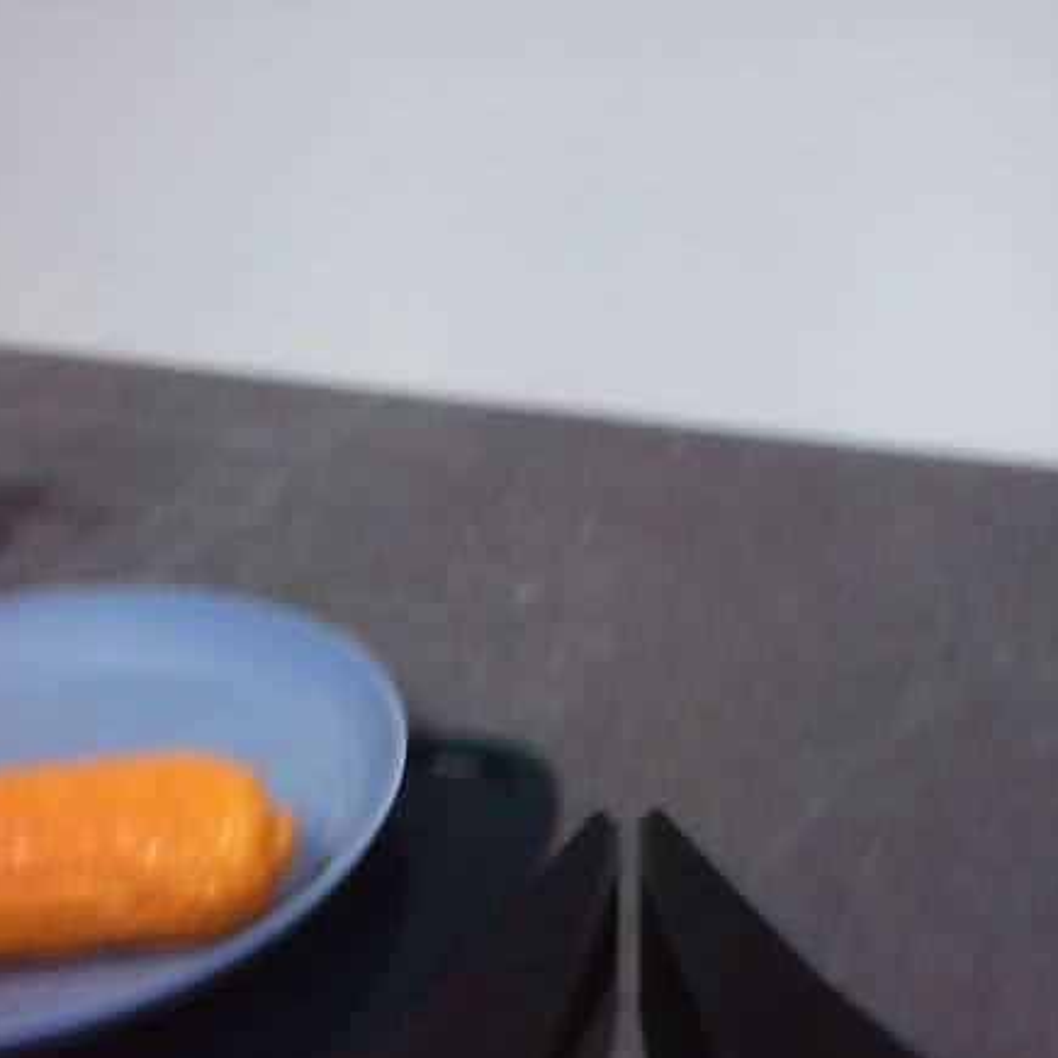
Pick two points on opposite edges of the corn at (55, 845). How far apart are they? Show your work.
Real size ≈ 4.6 cm
Endpoints: (47, 765), (66, 954)
Size in the image = √((66 − 47)² + (954 − 765)²) = 190 px
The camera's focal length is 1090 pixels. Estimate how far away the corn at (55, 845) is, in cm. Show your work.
Distance from the camera = focal length × real size / size in the image = 1090 × 4.6 / 190 = 26.4 cm
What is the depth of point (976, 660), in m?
0.479
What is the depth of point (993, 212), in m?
0.669
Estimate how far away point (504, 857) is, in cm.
32.9
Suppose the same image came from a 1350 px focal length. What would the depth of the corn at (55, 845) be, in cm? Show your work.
Distance from the camera = focal length × real size / size in the image = 1350 × 4.6 / 190 = 32.7 cm
